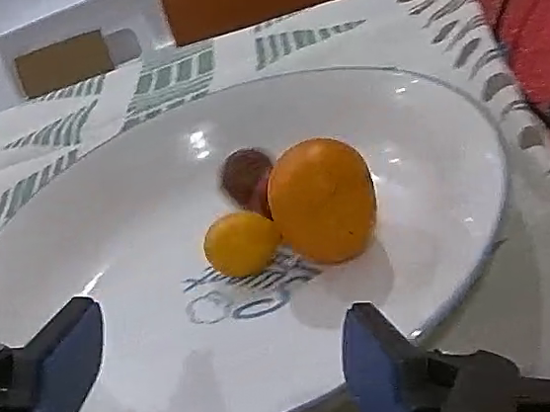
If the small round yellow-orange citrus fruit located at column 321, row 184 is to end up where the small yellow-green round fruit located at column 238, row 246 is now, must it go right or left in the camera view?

left

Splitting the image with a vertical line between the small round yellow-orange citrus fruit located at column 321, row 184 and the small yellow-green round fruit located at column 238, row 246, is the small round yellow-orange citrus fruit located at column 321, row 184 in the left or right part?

right

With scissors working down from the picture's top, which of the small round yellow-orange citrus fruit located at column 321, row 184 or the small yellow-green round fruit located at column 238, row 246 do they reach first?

the small round yellow-orange citrus fruit

